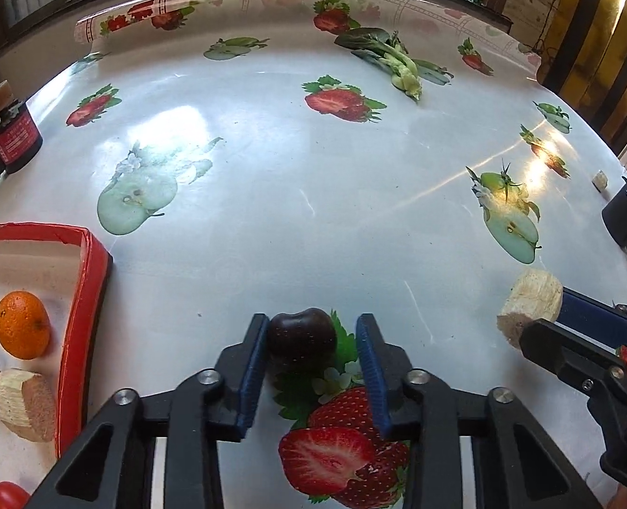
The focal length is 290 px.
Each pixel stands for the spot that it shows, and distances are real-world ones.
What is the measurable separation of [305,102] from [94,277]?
0.696ft

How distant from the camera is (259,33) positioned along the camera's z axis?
1.102 ft

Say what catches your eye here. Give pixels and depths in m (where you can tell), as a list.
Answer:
- dark plum (301, 339): 0.108 m
- table (280, 183): 0.176 m
- mandarin (23, 324)
- red tray (87, 315): 0.101 m

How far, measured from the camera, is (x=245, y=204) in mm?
165

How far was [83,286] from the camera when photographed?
9.9 cm

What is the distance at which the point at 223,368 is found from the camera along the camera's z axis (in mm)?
81

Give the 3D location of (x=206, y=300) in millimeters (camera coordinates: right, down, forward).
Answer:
(-52, 22, 133)

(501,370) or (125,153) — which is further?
(125,153)

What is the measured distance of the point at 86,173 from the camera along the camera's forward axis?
0.169m

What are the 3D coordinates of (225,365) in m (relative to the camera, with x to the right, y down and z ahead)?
(-0.027, 0.035, 0.083)

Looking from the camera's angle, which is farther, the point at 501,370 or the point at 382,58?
the point at 382,58

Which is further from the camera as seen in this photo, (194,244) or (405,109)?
(405,109)

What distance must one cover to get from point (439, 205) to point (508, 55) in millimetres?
521

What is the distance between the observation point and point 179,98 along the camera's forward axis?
0.740 ft

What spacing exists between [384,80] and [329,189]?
19.8cm

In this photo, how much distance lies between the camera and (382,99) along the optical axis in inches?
9.88

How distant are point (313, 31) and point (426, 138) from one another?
0.285m

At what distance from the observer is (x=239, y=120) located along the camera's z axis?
0.687 ft
